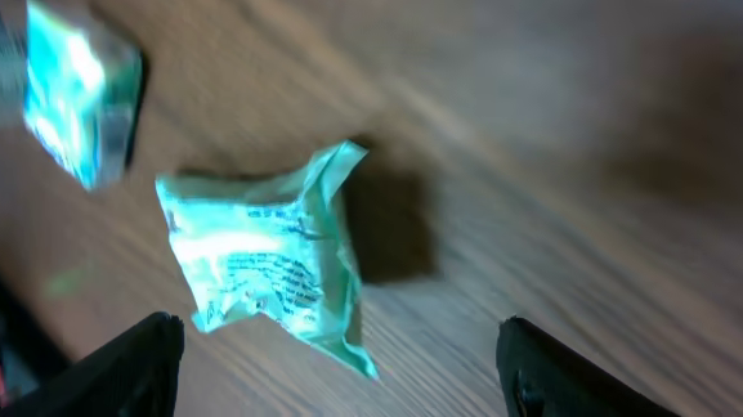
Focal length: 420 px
[request] If the teal pouch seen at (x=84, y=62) were nudged slightly to the left in the image, would the gap between it and the pale green printed packet seen at (x=258, y=234) in the photo shrink?
[reply] No
[request] If a box is put right beside the pale green printed packet seen at (x=258, y=234) on its right-hand side in the picture, is it horizontally closer to the teal pouch than the pale green printed packet seen at (x=258, y=234) is?
[reply] No
[request] If you convert top-origin pixel y to y-up coordinates using y' = height - y, which has the smaller y', the pale green printed packet seen at (x=258, y=234) or the teal pouch?
[reply] The pale green printed packet
